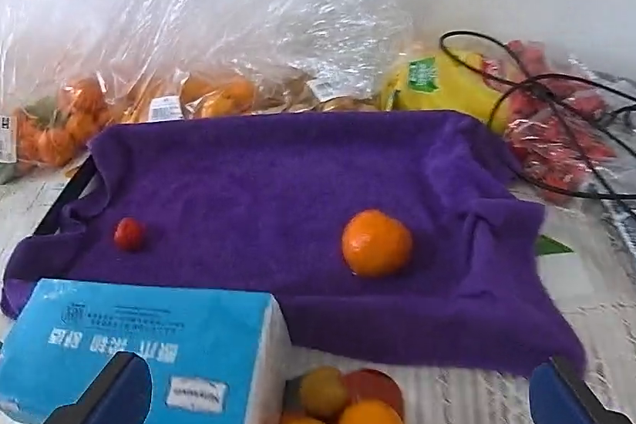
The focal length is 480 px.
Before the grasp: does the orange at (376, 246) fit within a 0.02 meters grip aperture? No.
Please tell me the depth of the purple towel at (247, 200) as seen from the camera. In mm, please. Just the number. 376
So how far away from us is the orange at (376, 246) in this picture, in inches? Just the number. 11.3
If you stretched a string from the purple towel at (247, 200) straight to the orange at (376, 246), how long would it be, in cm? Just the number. 13.4
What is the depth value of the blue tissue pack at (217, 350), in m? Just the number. 0.208
